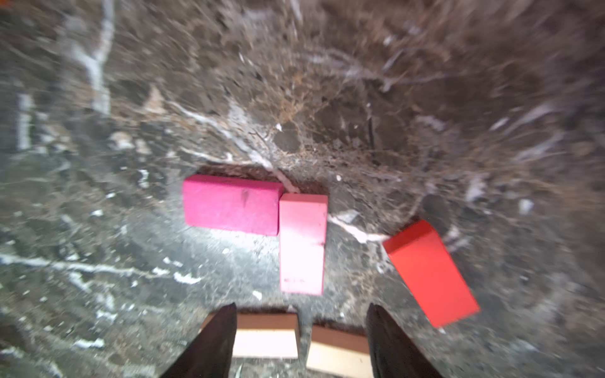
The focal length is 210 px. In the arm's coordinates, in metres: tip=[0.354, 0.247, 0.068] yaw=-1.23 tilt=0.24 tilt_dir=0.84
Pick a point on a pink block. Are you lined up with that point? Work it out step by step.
Pink block: pixel (303, 243)
Where the gripper would land: (308, 262)
Offset right in the picture ≈ -0.003 m
Offset up in the picture ≈ 0.013 m
Picture right, in the arm's axes = (cos(yaw), sin(yaw)) = (cos(-1.23), sin(-1.23)) = (0.334, -0.942)
Picture up, in the arm's axes = (-sin(yaw), cos(yaw)) = (0.942, 0.334)
Move = offset right × picture right + offset up × picture up = -0.003 × (0.334, -0.942) + 0.013 × (0.942, 0.334) = (0.011, 0.007) m
Target = tip + move = (0.354, 0.247) + (0.011, 0.007) = (0.365, 0.254) m
Length of the move = √(0.011² + 0.007²) = 0.013 m
Lined up (within 0.02 m)? 0.013 < 0.02, so yes
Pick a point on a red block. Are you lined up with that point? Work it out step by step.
Red block: pixel (430, 272)
Where the gripper would land: (308, 262)
Offset right in the picture ≈ 0.074 m
Offset up in the picture ≈ -0.002 m
Picture right, in the arm's axes = (cos(yaw), sin(yaw)) = (cos(-1.23), sin(-1.23)) = (0.334, -0.942)
Picture up, in the arm's axes = (-sin(yaw), cos(yaw)) = (0.942, 0.334)
Move = offset right × picture right + offset up × picture up = 0.074 × (0.334, -0.942) + (-0.002) × (0.942, 0.334) = (0.023, -0.070) m
Target = tip + move = (0.354, 0.247) + (0.023, -0.070) = (0.377, 0.177) m
Length of the move = √(0.023² + (-0.070)²) = 0.074 m
Lined up (within 0.02 m)? 0.074 ≥ 0.02, so no
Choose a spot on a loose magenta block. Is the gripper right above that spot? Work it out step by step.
Loose magenta block: pixel (230, 204)
Where the gripper would land: (308, 262)
Offset right in the picture ≈ -0.048 m
Offset up in the picture ≈ 0.035 m
Picture right, in the arm's axes = (cos(yaw), sin(yaw)) = (cos(-1.23), sin(-1.23)) = (0.334, -0.942)
Picture up, in the arm's axes = (-sin(yaw), cos(yaw)) = (0.942, 0.334)
Move = offset right × picture right + offset up × picture up = -0.048 × (0.334, -0.942) + 0.035 × (0.942, 0.334) = (0.017, 0.057) m
Target = tip + move = (0.354, 0.247) + (0.017, 0.057) = (0.371, 0.304) m
Length of the move = √(0.017² + 0.057²) = 0.059 m
Lined up (within 0.02 m)? 0.059 ≥ 0.02, so no
